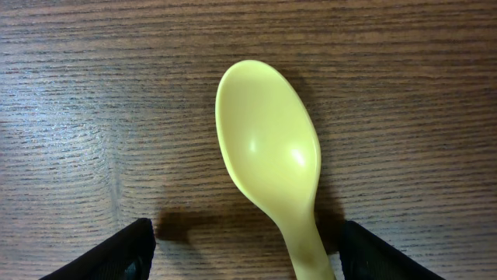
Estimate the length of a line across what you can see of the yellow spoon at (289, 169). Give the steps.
True size ≈ 3.1 cm
Edge pixels: (234, 183), (321, 161)
Size in the image = √((321 − 234)² + (183 − 161)²) = 90 px
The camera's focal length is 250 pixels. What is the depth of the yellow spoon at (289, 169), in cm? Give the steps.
Distance from the camera = focal length × true size / size in the image = 250 × 3.1 / 90 = 8.6 cm
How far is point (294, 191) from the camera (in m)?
0.087
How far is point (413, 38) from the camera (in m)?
0.091
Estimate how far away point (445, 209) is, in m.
0.096
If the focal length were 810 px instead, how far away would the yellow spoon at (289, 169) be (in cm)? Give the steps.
Distance from the camera = focal length × true size / size in the image = 810 × 3.1 / 90 = 27.9 cm
